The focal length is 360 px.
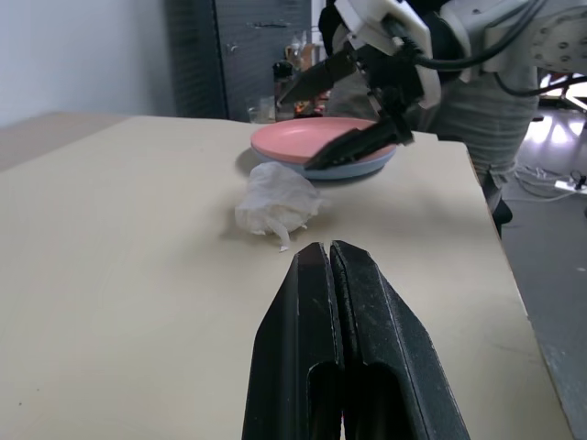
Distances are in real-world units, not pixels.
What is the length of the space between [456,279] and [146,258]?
0.239m

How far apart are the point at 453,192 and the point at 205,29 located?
0.833 metres

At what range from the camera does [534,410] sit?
0.177m

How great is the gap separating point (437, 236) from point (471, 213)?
6.0cm

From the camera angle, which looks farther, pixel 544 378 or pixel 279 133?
pixel 279 133

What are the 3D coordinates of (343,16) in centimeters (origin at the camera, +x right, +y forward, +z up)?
(3.3, 23.4, 13.4)

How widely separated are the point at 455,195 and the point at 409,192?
47 mm

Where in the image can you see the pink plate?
(316, 139)

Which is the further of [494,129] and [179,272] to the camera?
[494,129]

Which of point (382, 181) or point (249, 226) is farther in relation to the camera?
point (382, 181)

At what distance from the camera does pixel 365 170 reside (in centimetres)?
41.0

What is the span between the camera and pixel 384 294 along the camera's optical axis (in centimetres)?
7.1

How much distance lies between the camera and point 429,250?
0.291 m

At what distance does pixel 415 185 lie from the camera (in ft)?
1.281

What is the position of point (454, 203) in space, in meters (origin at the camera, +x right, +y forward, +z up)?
(0.159, 0.356, 0.017)

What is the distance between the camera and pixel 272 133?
0.521 meters

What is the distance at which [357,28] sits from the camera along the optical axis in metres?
0.229

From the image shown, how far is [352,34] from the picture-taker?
240mm
